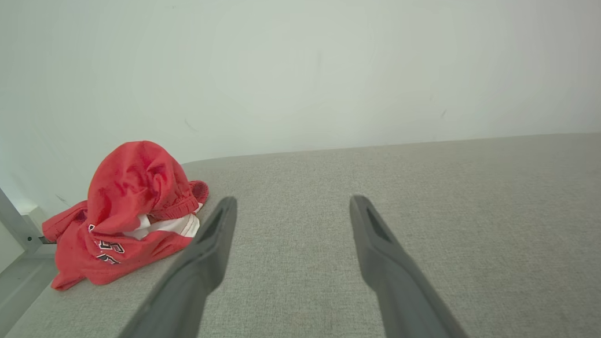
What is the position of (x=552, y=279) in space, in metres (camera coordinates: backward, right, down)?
(-0.234, 0.218, 0.095)

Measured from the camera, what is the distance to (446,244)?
0.28m

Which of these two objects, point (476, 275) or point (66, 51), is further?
point (66, 51)

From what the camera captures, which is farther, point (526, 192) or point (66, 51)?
point (66, 51)

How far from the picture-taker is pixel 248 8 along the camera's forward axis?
1.902 feet

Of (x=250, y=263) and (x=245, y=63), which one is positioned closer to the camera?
(x=250, y=263)

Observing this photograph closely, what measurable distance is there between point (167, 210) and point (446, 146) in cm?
43.5

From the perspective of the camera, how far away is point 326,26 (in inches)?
23.15

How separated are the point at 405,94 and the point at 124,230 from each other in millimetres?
593

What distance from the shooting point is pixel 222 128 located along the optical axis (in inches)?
27.02

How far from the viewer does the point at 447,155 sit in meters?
0.44

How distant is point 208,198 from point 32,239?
0.78 metres

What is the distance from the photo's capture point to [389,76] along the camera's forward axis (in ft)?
2.04

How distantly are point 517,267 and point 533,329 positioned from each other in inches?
2.30

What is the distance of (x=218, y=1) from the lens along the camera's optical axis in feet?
1.89

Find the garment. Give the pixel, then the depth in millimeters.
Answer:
(134, 213), 261 millimeters

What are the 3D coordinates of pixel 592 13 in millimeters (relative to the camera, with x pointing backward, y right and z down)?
(-557, 566, -303)

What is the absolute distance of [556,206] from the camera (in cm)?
31.0
